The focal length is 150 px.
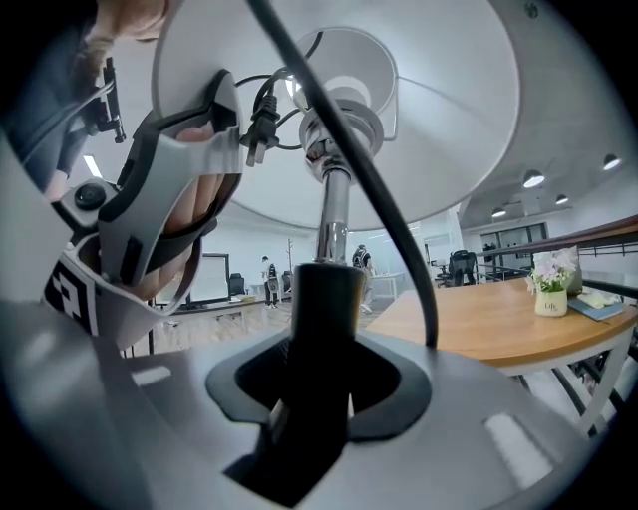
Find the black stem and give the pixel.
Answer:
[324, 299]

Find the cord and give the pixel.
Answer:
[386, 207]

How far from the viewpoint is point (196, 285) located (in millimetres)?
1004

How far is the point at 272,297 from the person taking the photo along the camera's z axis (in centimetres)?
391.2

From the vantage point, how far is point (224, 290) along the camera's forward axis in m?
1.17

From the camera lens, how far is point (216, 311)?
1.00 meters
